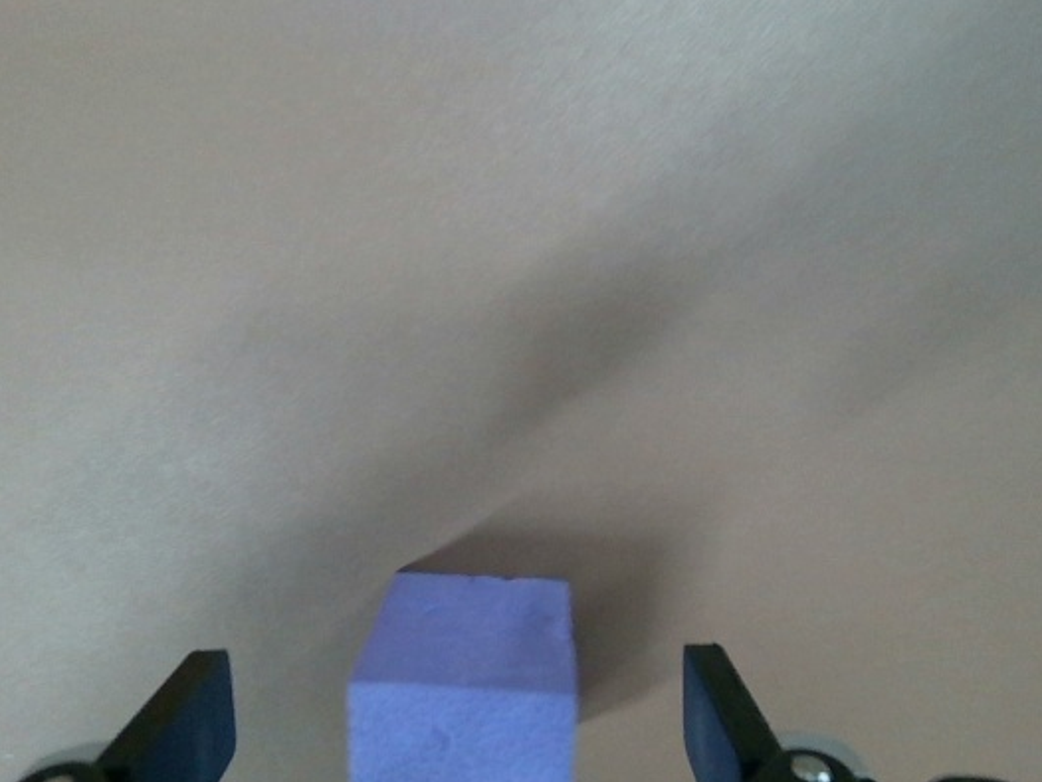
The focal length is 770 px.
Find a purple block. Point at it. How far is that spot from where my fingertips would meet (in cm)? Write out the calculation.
Where the fingertips would meet: at (459, 658), depth ≈ 16.4 cm
Purple block: at (462, 703), depth ≈ 19.7 cm
Ahead = object depth − fingertip depth = 19.7 − 16.4 = 3.3 cm
Right of the fingertips ≈ -0.1 cm
Down from the fingertips ≈ 2.4 cm
Straight-line distance = √(ahead² + right² + down²) = √(3.3² + (-0.1)² + 2.4²) = 4.1 cm
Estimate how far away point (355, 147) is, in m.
0.225
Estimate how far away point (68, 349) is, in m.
0.241
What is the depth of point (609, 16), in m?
0.214
